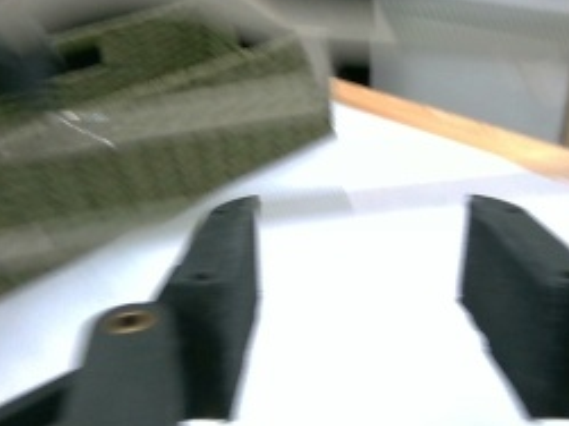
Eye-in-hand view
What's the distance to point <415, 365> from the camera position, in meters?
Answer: It's roughly 0.295 m from the lens.
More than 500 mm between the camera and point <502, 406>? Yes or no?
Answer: No
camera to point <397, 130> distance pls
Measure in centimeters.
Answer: Around 55.2 cm.
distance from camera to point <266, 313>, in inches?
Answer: Approximately 13.7 in.
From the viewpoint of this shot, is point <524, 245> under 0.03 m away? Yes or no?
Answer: No
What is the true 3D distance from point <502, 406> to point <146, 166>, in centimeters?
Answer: Best guess: 32.4 cm.
